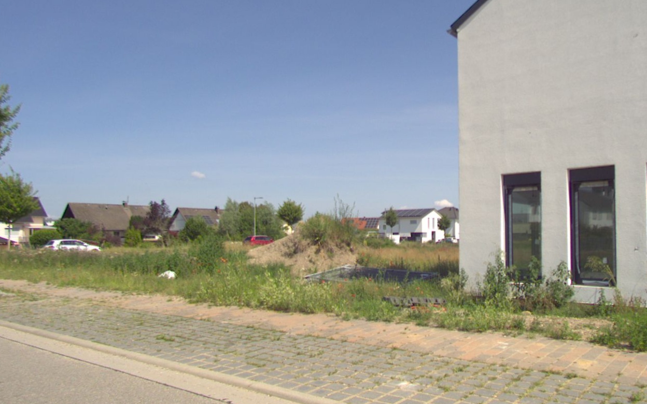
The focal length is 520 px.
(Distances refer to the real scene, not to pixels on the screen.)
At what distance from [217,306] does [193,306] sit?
0.53m

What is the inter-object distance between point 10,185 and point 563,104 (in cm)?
4173

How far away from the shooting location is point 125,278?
1637cm

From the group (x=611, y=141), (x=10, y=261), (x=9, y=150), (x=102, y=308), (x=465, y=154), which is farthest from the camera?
(x=10, y=261)

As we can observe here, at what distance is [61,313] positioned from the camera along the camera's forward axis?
9880 mm

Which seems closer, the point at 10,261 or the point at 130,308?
the point at 130,308

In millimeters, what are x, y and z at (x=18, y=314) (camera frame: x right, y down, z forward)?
(-5467, 1983, 9761)

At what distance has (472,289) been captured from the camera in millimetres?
11120

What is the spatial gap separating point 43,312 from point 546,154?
10.1m

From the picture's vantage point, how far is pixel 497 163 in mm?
10899

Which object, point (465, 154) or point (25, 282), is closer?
point (465, 154)

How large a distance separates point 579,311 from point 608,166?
2.80 m

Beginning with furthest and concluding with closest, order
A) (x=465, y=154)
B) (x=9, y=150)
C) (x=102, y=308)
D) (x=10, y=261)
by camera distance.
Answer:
(x=10, y=261), (x=9, y=150), (x=465, y=154), (x=102, y=308)

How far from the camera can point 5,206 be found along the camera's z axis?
39799 mm

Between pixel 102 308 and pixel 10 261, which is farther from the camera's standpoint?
pixel 10 261

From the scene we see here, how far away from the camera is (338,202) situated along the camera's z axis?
1778cm

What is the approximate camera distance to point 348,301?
9.38m

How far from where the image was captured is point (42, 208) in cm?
4202

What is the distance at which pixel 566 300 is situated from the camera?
31.3 ft

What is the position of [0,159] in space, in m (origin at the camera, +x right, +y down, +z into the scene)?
(-7.97, -1.00, 13.62)

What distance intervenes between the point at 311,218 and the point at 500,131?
850 cm

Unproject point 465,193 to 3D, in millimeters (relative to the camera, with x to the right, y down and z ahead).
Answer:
(3199, -172, 11380)

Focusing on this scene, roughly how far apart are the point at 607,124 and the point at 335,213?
31.9 ft
